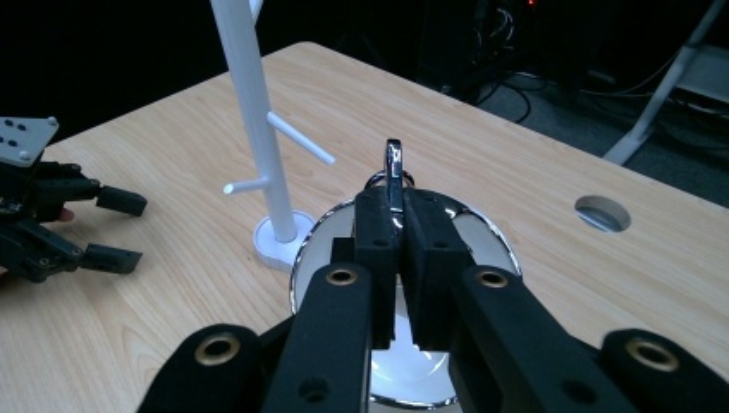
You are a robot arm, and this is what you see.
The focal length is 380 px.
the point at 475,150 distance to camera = 43.3 centimeters
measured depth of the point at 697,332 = 27.6 centimeters
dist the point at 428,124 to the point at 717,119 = 172.4 centimeters
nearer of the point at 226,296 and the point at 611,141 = The point at 226,296
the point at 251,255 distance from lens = 33.9 centimeters
